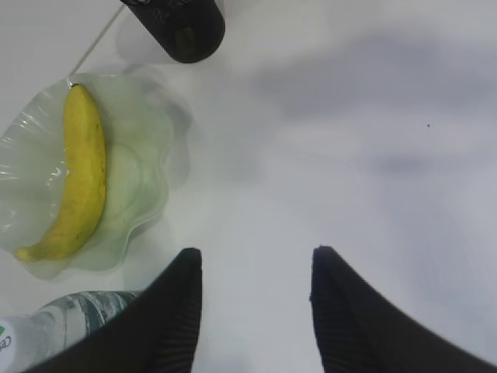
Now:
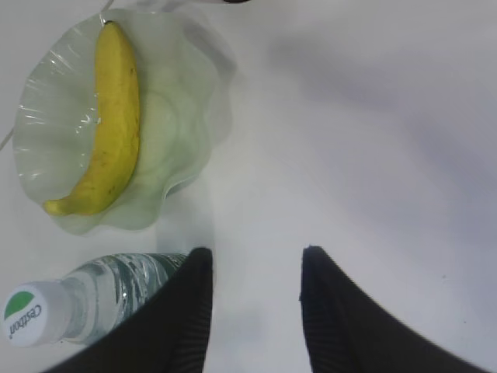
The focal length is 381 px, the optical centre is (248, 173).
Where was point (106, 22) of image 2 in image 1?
[72, 85]
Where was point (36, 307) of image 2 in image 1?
[7, 338]
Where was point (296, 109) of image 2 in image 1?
[245, 153]
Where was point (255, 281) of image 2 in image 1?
[216, 311]
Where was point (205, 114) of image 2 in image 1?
[165, 161]
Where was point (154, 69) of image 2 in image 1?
[118, 123]
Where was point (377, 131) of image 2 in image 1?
[314, 168]
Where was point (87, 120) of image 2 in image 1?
[57, 173]
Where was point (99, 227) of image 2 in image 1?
[69, 272]
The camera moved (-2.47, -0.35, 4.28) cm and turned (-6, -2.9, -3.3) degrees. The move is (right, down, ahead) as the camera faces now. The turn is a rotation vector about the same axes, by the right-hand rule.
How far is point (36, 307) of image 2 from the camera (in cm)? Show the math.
Same point in image 1: (7, 338)
Lens distortion: small
Corrected for the turn = (7, 338) rotated by (6, 2.9, 3.3) degrees = (34, 276)
Parallax in y = 276 - 307 = -31 px
Pixels from centre = 276 - 173 = 103 px
Depth = (focal length * move down - pixels from centre * move ahead) / parallax = (381 * (-0.35) - 103 * 4.28) / (-31) = (-133.35 - 440.84) / (-31) = -574.19 / (-31) = 18.5 cm
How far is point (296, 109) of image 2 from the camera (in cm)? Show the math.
Same point in image 1: (245, 153)
Lens distortion: small
Corrected for the turn = (245, 153) rotated by (6, 2.9, 3.3) degrees = (267, 113)
Parallax in x = 267 - 296 = -29 px
Pixels from centre = 267 - 248 = 19 px
Depth = (focal length * move right - pixels from centre * move ahead) / parallax = (381 * (-2.47) - 19 * 4.28) / (-29) = (-941.07 - 81.32) / (-29) = -1022.39 / (-29) = 35.3 cm
